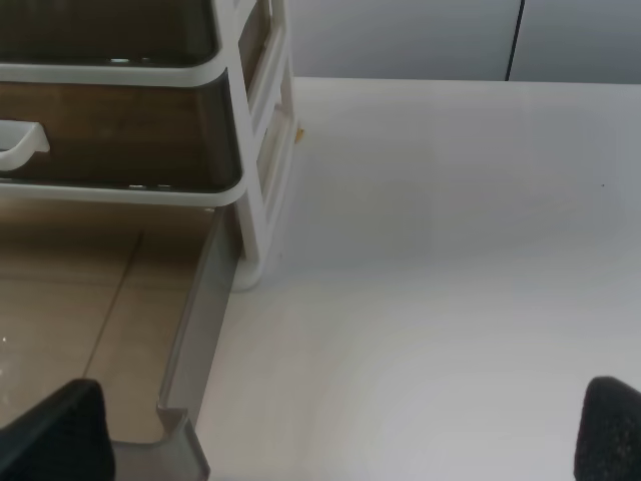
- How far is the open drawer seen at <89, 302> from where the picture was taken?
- The camera is 449 millimeters from the open drawer seen at <89, 302>.
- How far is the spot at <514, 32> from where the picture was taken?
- The camera is 685 millimeters from the spot at <514, 32>.
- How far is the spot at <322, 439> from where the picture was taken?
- The camera is 388 millimeters from the spot at <322, 439>.
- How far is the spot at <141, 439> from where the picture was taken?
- The camera is 379 millimeters from the spot at <141, 439>.
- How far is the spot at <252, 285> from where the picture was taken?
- The camera is 462 millimeters from the spot at <252, 285>.
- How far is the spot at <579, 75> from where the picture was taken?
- The camera is 736 millimeters from the spot at <579, 75>.
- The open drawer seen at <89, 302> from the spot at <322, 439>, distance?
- roughly 198 millimeters
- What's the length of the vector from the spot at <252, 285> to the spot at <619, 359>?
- 264 millimeters
